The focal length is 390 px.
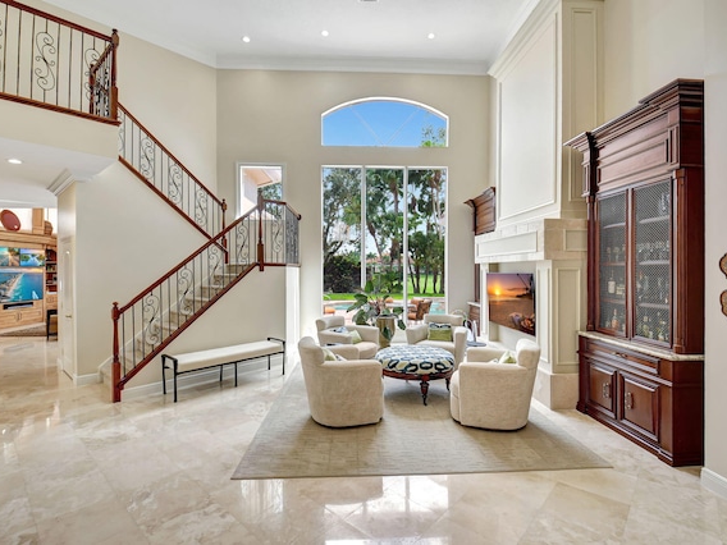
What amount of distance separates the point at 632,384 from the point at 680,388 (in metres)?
0.52

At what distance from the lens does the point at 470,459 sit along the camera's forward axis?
3377 mm

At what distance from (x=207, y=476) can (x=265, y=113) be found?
7.43 meters

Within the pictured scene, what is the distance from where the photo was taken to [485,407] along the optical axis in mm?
3975

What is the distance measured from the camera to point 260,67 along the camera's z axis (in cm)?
841

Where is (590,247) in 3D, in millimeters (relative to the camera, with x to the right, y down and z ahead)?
(2705, -298, 4542)

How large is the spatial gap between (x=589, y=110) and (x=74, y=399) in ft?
24.9

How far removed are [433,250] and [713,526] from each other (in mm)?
6658

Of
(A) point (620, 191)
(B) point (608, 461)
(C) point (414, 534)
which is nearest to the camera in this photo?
(C) point (414, 534)

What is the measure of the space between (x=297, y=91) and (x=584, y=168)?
6.27 metres

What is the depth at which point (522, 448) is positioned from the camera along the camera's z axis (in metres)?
3.59

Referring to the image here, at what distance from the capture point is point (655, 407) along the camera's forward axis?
3.44 meters

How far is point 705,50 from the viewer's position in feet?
9.80

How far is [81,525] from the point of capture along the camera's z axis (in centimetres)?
259

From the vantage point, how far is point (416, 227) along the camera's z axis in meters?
8.75

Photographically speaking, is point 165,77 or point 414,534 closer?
point 414,534

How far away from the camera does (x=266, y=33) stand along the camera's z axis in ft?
24.6

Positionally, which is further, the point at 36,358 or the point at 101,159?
the point at 36,358

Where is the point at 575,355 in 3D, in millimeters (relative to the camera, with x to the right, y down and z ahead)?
(2585, 1005, 4658)

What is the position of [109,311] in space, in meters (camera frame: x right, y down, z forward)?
(-4.05, 0.62, 6.28)

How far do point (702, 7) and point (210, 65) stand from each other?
8.19m

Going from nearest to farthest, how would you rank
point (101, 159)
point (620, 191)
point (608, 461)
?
point (608, 461), point (620, 191), point (101, 159)

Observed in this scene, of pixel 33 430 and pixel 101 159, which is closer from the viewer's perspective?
pixel 33 430
